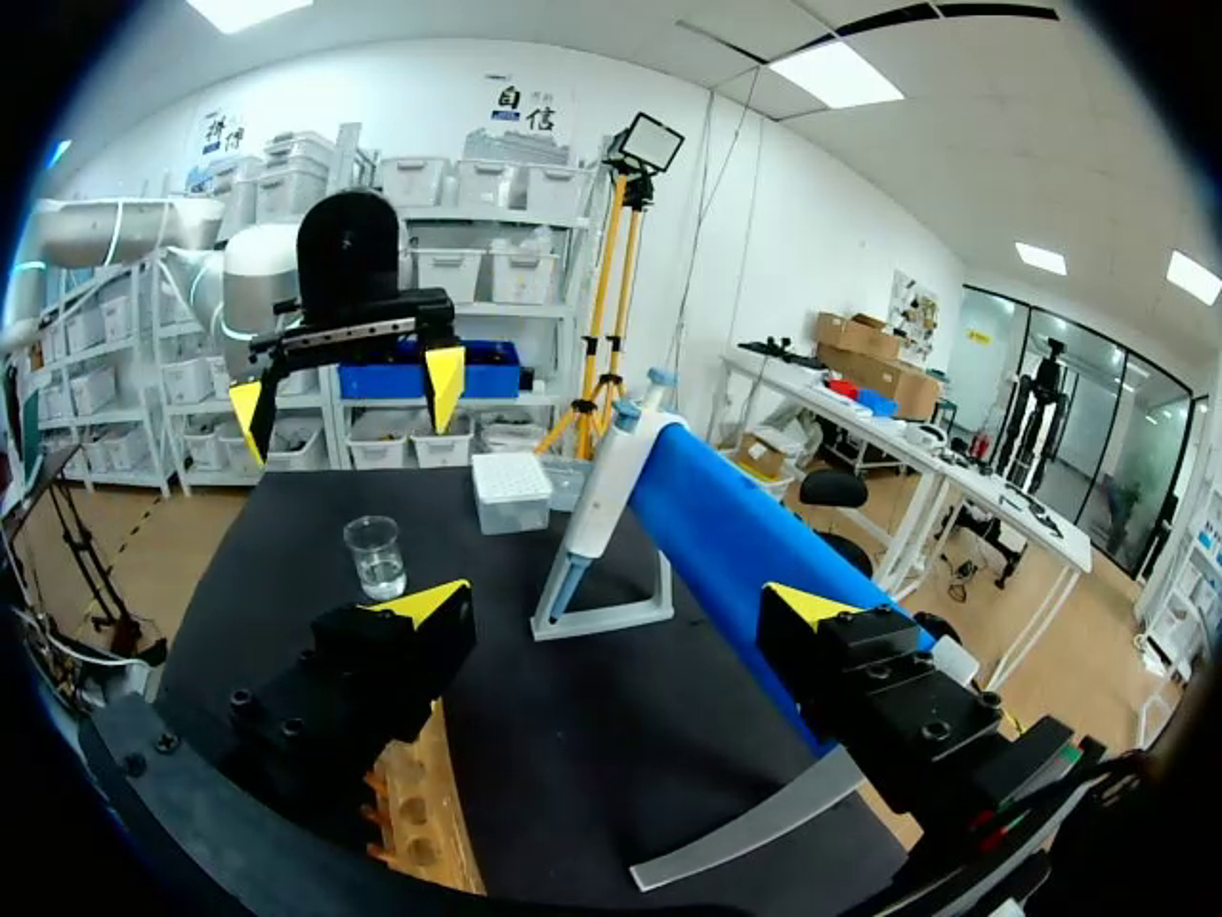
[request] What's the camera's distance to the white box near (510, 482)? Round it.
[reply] I'd say 57 centimetres.
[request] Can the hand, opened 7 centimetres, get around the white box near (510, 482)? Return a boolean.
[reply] false
